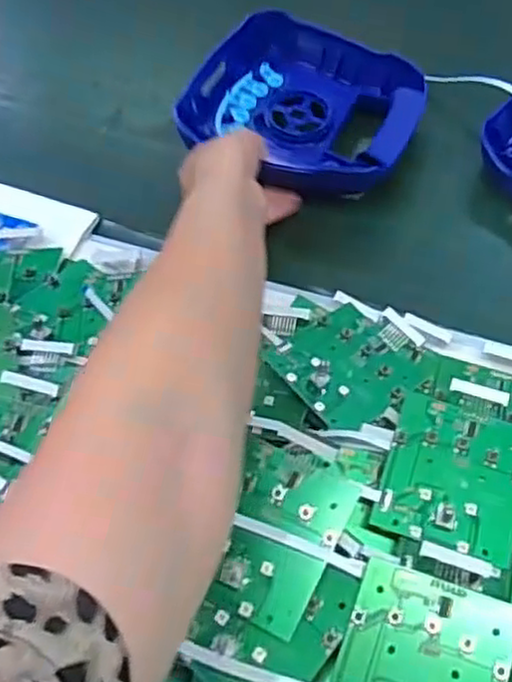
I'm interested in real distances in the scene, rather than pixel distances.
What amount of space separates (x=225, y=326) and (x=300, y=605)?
140 millimetres

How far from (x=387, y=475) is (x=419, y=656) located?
9.3 centimetres

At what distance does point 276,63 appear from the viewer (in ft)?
1.992

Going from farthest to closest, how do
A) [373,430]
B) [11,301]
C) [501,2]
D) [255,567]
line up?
[501,2], [11,301], [373,430], [255,567]

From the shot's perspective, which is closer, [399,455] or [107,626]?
[107,626]

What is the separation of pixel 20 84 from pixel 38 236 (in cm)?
20.5

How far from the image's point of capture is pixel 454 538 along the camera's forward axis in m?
0.367

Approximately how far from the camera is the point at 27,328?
0.483 metres

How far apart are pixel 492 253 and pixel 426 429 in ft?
0.658

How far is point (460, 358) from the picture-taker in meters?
0.448

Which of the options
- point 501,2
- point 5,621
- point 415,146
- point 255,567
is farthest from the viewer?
point 501,2

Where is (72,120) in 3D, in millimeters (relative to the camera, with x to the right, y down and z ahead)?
(-165, -201, 645)

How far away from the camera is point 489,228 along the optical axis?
0.530 meters

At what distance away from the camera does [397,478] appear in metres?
0.384

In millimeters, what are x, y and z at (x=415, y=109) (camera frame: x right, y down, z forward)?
(129, -187, 543)

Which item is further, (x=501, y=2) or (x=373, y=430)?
(x=501, y=2)

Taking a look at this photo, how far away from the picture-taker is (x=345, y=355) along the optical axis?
0.442 metres

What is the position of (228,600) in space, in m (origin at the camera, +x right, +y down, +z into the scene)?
(-0.012, 0.124, 0.352)

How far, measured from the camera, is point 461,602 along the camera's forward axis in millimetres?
333

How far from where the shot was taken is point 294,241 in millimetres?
521

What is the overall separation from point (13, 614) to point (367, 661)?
0.192 meters

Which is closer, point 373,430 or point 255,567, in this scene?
point 255,567

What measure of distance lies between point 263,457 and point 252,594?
67 millimetres
